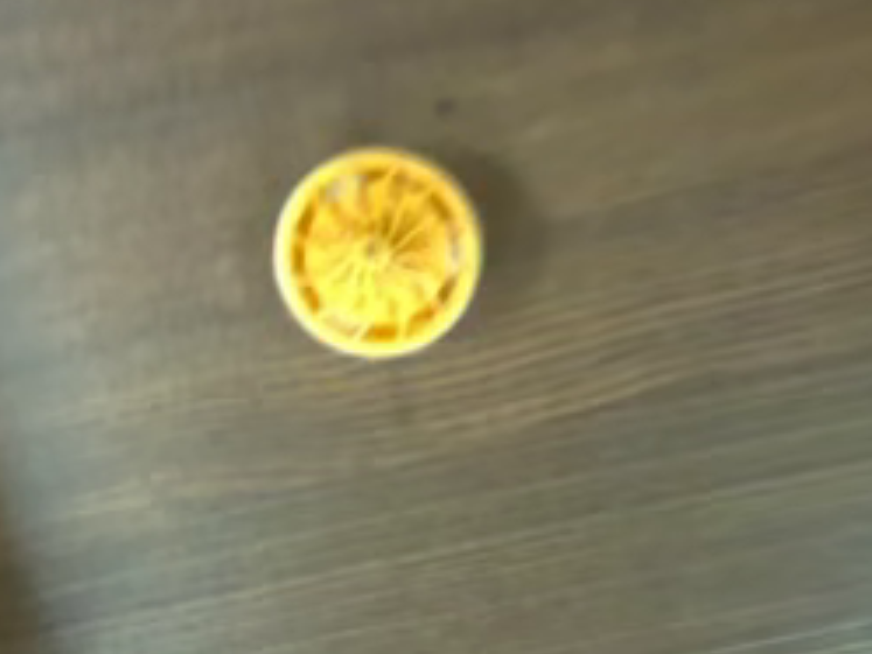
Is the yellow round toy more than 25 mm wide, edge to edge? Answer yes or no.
yes
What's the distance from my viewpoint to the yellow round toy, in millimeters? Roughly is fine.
around 283 mm
